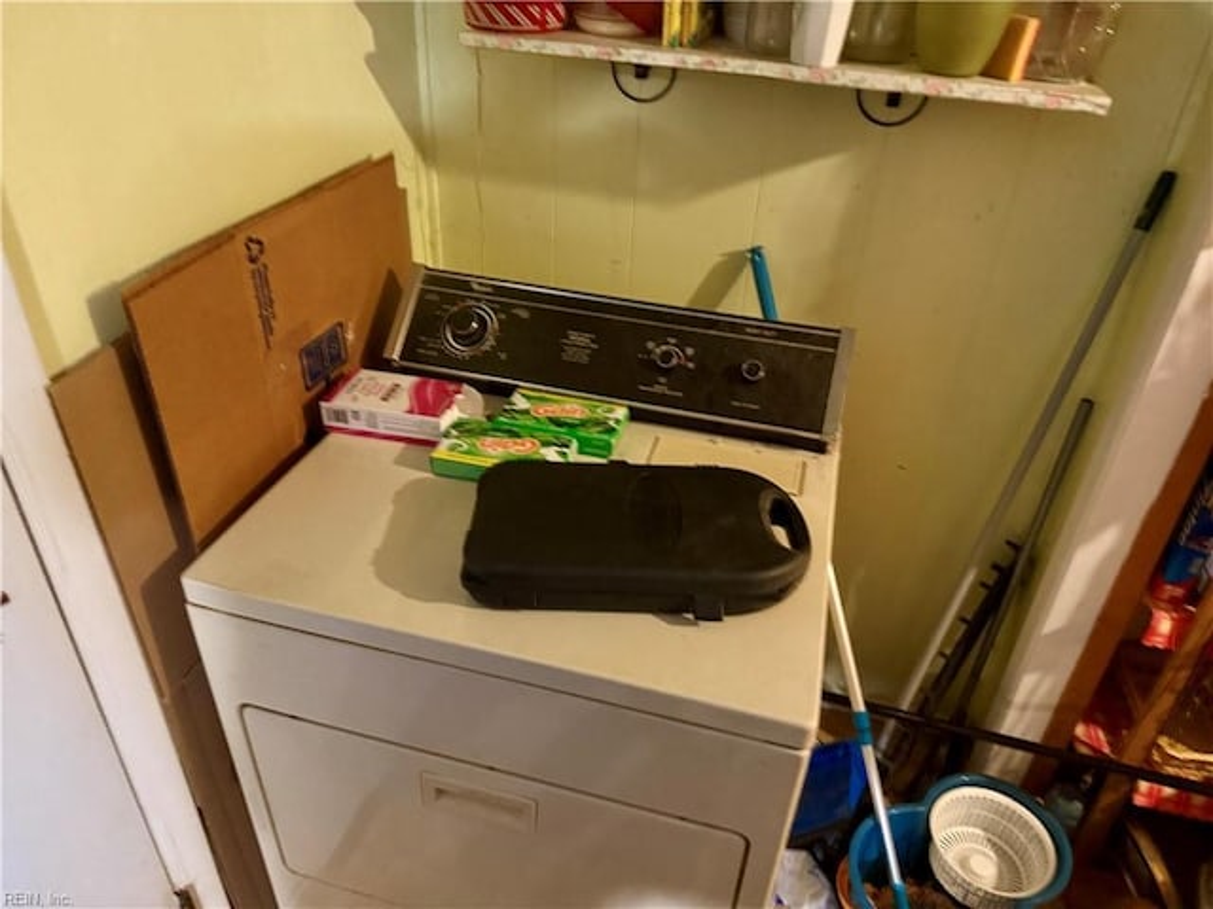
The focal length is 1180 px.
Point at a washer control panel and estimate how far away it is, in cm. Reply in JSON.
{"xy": [628, 355], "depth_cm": 180.5}
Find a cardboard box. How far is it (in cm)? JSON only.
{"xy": [268, 332], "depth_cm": 159.9}
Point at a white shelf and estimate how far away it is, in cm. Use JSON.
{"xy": [789, 71], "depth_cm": 161.4}
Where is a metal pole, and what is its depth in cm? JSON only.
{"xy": [1035, 438], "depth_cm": 192.8}
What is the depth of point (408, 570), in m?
1.469
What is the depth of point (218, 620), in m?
1.464
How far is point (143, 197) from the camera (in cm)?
141.8
